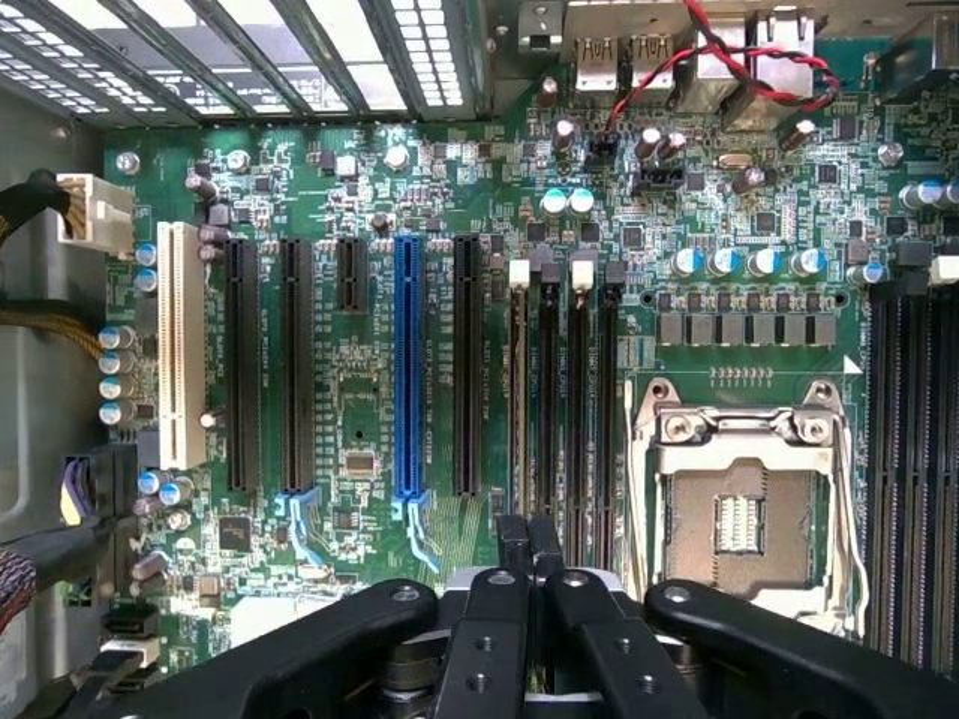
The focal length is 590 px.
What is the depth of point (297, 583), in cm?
21.6
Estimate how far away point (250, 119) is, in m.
0.210
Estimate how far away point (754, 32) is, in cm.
17.5
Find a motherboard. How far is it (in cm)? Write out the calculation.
Location: (408, 336)
Endpoints: (107, 367), (872, 345)
Size in pixels = √((872 − 107)² + (367 − 345)²) = 765 px
True size ≈ 26.9 cm
Depth = focal length × true size ÷ size in pixels = 590 × 26.9 ÷ 765 = 20.7 cm
